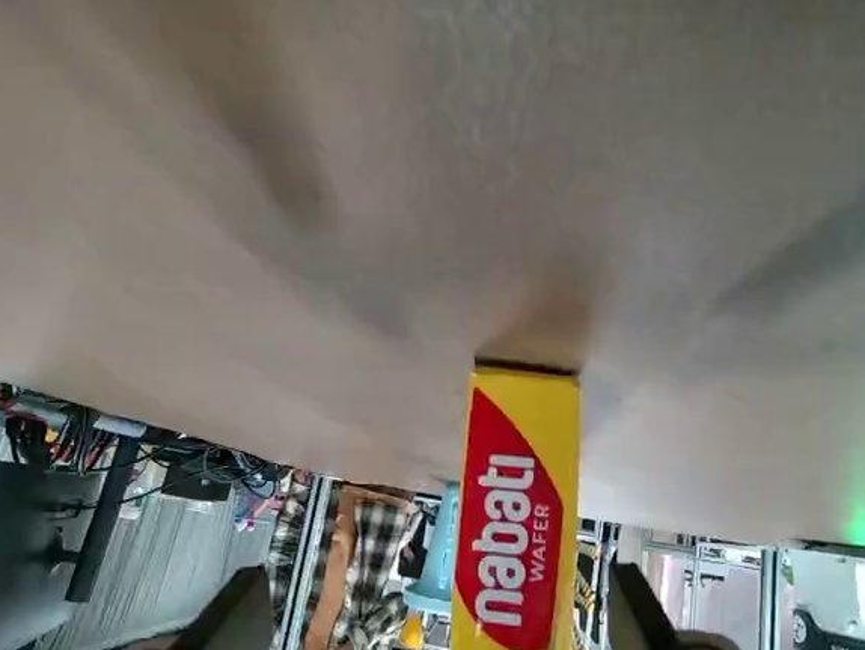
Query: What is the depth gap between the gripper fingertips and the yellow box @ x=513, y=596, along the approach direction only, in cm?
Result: 0.8 cm.
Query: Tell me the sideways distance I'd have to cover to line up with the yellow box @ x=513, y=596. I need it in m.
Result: Right by 0.019 m.
